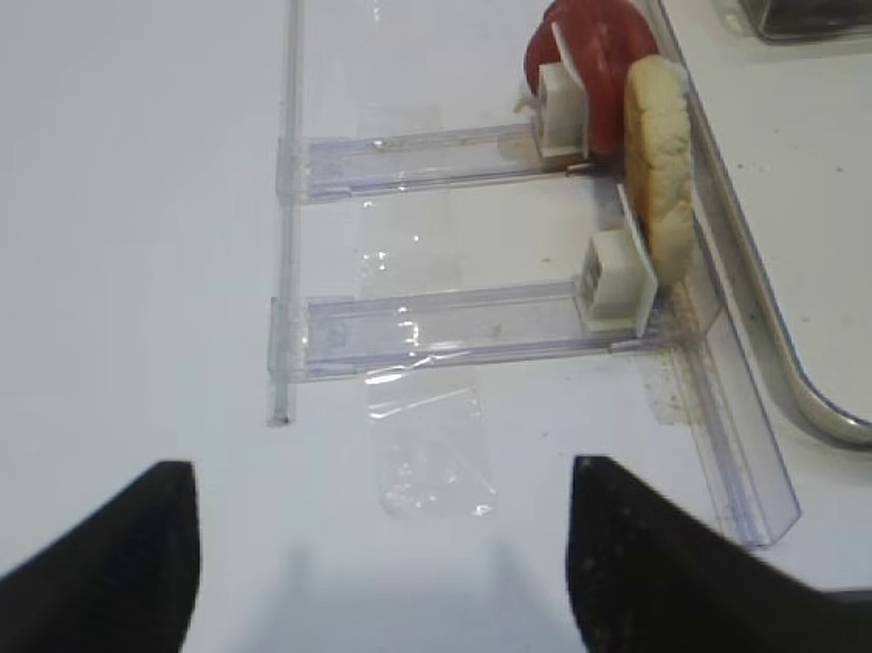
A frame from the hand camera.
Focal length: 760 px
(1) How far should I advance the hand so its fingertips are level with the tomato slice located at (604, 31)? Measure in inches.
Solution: About 9.8 inches along the axis.
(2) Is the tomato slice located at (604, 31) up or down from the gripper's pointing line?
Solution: It's up in the gripper's frame.
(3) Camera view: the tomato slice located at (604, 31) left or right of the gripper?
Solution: I'm going with right.
